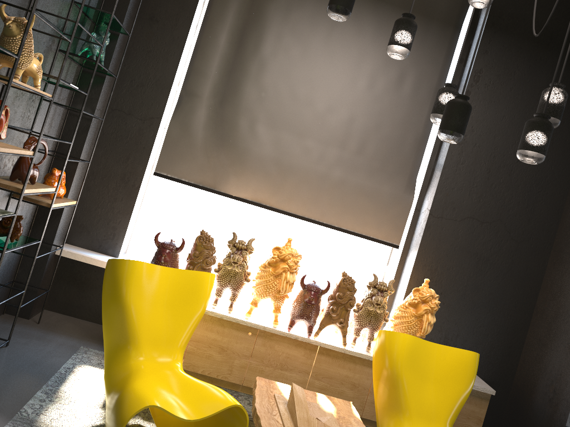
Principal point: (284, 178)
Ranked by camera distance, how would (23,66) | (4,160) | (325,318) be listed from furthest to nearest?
1. (325,318)
2. (4,160)
3. (23,66)

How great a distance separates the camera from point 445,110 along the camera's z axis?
2380 mm

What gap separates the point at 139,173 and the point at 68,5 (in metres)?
1.41

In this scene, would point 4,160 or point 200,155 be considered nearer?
point 4,160

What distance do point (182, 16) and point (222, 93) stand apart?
71 cm

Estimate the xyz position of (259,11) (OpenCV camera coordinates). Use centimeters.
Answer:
(-22, -140, 414)

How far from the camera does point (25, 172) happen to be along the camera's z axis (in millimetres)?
2885

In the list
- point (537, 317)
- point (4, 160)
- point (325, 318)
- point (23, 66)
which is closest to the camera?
point (23, 66)

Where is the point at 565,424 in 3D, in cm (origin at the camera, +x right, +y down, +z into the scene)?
(196, 173, 344)

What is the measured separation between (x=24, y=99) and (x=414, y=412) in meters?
2.97

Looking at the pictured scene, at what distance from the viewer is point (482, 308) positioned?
13.4 ft

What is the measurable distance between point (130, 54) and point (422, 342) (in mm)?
3113

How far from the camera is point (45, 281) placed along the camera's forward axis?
12.5 feet

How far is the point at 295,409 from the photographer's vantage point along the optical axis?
2.67m

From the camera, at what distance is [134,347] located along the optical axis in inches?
104

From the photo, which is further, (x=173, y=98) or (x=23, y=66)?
(x=173, y=98)

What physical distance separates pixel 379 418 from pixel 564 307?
1860mm

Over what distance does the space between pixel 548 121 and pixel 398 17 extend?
7.59ft

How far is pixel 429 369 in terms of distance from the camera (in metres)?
2.97

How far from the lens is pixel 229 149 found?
410cm

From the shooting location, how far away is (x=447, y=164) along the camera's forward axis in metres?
4.07

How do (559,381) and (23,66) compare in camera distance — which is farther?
(559,381)

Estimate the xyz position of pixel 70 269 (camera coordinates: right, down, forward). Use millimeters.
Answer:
(-1748, 753, 4021)
